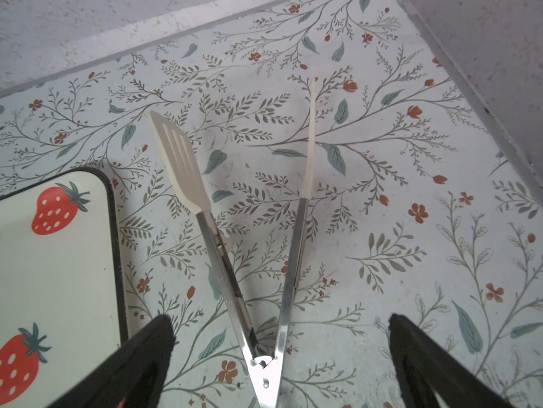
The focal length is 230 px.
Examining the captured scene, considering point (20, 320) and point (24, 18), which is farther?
point (24, 18)

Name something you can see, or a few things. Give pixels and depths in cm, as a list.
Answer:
- strawberry-printed tray (29,254): 24.5 cm

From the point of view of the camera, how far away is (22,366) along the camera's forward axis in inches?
8.36

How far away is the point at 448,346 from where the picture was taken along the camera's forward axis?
172mm

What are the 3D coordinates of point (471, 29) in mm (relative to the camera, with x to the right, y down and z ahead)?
(251, -205, 269)

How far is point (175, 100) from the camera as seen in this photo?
28.7 cm

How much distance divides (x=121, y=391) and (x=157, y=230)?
0.185m

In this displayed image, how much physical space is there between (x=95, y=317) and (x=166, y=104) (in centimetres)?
22.5

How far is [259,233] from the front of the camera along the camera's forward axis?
0.220 m

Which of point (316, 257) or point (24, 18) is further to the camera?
point (24, 18)

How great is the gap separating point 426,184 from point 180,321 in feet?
0.837

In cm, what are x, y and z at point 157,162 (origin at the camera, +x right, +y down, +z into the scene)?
(-12.7, -4.4, 26.2)

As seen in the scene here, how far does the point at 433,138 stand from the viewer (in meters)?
0.224

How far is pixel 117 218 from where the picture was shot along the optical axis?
24.7cm

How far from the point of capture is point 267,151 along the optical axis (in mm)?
246

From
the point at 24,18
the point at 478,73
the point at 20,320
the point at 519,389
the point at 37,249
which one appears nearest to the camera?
the point at 519,389

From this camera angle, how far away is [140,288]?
22.1cm

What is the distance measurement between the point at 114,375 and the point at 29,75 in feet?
1.609
